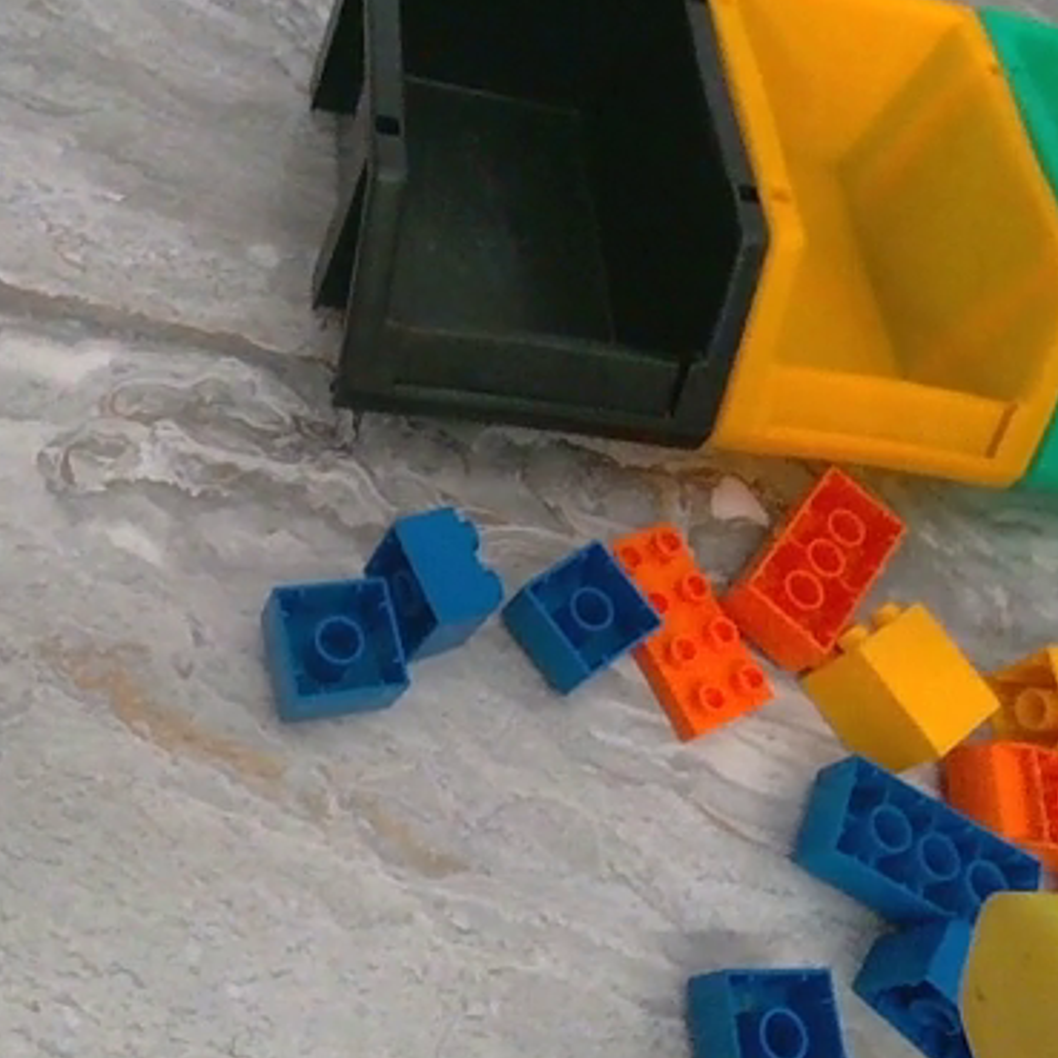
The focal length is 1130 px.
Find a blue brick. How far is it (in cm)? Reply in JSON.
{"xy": [764, 1022], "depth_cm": 28.0}
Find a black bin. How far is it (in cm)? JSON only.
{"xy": [549, 239], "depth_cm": 41.0}
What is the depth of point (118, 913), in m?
0.271
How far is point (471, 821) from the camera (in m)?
0.305
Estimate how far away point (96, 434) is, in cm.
32.7
